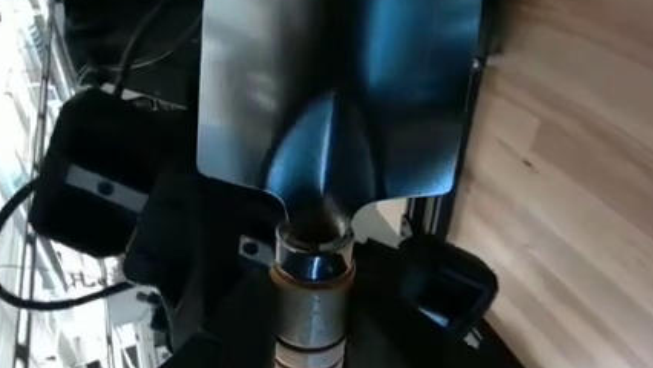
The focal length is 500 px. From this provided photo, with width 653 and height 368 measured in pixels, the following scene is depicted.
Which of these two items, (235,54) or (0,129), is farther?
(0,129)

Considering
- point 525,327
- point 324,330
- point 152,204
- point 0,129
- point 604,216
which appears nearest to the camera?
point 324,330

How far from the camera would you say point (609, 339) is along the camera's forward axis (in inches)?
18.71

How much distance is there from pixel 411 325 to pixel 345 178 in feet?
0.091

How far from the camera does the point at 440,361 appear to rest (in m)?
0.066

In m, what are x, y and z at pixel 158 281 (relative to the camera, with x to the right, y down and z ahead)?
(-0.061, 0.035, 0.174)

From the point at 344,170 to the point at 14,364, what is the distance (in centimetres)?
389.6

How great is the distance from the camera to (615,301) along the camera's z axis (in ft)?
1.502

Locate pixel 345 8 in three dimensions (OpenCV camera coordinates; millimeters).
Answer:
(3, -28, 82)

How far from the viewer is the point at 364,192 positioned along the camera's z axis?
9.1 centimetres

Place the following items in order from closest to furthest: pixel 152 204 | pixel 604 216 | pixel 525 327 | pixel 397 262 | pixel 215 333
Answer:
pixel 215 333, pixel 152 204, pixel 397 262, pixel 604 216, pixel 525 327

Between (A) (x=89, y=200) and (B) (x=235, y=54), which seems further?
(A) (x=89, y=200)

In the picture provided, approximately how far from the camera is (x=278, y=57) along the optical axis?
8.6 centimetres

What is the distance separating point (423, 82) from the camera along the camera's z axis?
88mm

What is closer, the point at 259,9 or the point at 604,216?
the point at 259,9

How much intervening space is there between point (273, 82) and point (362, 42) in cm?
1.6

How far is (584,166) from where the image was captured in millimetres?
458

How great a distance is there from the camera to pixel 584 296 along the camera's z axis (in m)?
0.491

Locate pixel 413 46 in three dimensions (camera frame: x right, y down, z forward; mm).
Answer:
(14, -23, 86)

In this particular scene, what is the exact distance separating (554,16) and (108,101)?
1.324ft

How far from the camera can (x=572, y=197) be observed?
0.478 metres

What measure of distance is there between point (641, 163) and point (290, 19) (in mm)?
406
